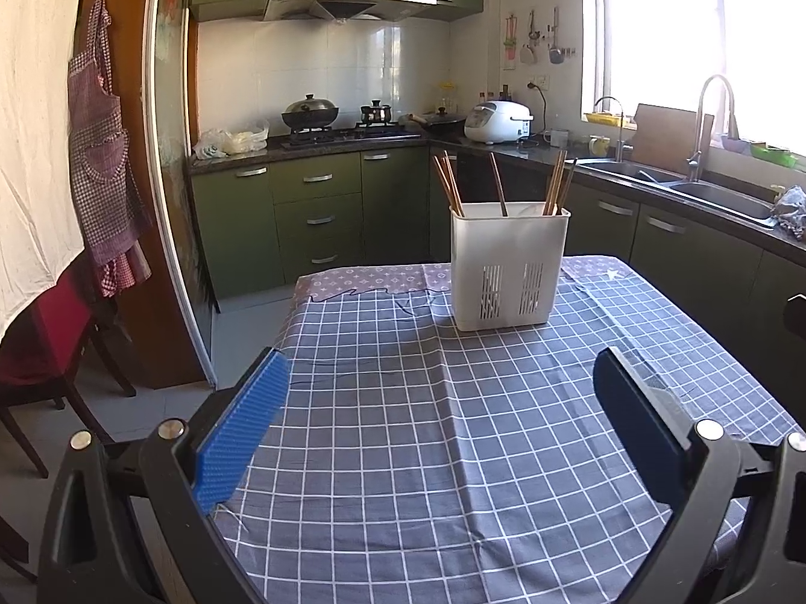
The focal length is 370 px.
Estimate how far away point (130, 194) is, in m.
0.879
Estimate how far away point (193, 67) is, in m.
1.566
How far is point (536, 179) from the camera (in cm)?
133.2
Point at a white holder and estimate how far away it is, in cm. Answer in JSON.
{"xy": [508, 266], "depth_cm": 44.5}
